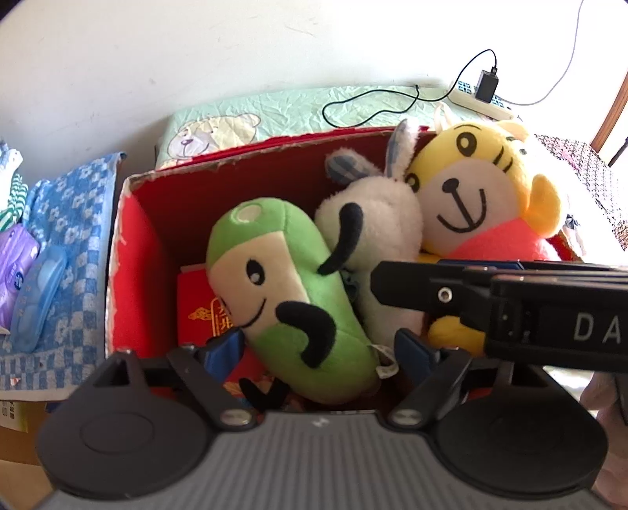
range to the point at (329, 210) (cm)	17.6
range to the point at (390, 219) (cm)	16.4
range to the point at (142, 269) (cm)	16.2
